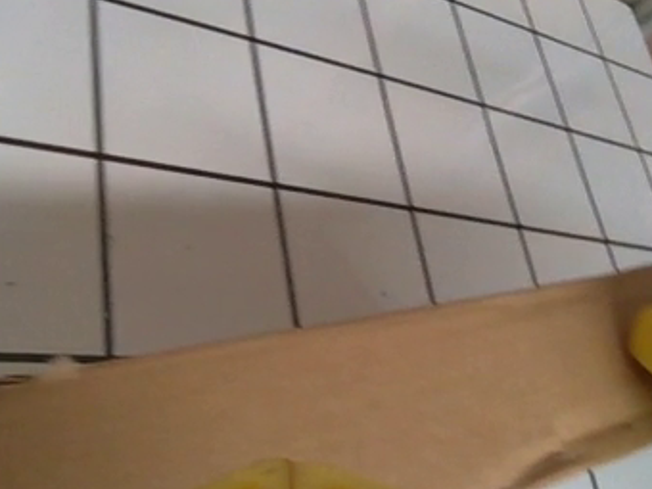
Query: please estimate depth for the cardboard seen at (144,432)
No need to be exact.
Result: It's 0.15 m away.
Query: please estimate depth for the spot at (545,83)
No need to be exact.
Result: It's 0.64 m away.
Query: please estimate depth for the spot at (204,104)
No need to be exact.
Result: It's 0.41 m away.
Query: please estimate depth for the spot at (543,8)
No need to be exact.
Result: It's 0.70 m away.
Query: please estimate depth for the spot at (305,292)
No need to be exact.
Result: It's 0.40 m away.
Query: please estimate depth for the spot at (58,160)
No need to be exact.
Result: It's 0.34 m away.
